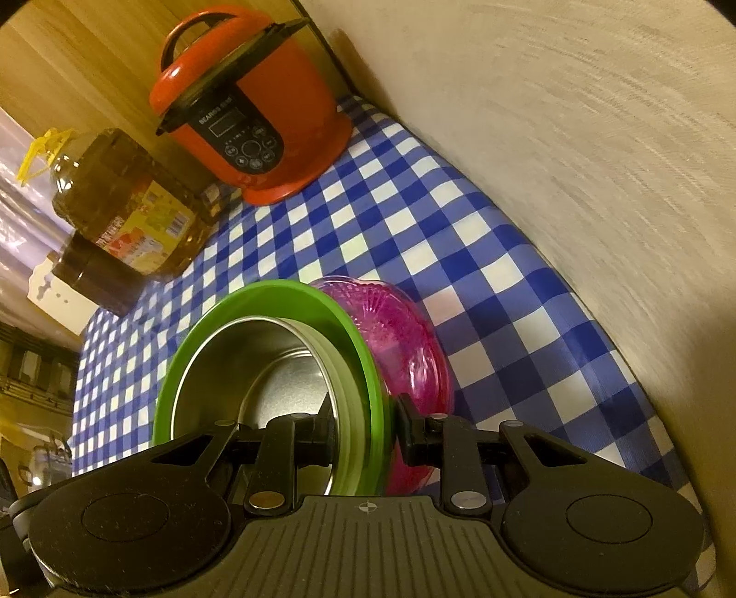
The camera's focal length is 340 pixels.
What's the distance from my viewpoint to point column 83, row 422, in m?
It's roughly 0.506 m from the lens.
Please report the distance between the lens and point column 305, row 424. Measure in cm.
Looks like 9.9 cm.
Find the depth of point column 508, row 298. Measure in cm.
Depth: 24.8 cm.
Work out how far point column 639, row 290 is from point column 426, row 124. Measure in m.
Roughly 0.292 m.
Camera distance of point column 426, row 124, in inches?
Point column 426, row 124 sits about 13.3 in away.
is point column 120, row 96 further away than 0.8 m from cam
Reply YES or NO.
NO
